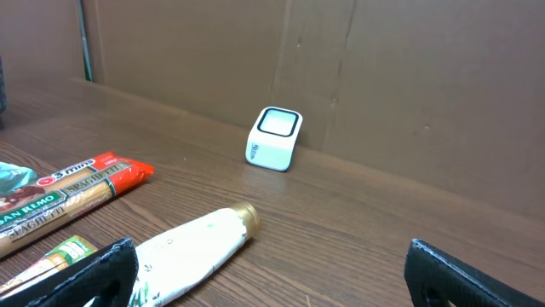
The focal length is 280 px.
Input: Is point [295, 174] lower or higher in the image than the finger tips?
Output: In the image, point [295, 174] appears higher than the finger tips.
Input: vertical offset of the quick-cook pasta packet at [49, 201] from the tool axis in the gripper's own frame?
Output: The gripper should go 117 millimetres down.
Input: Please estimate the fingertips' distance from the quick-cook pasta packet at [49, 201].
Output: It's 348 millimetres.
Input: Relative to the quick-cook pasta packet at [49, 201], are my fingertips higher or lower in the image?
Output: In the image, the fingertips appear lower than the quick-cook pasta packet at [49, 201].
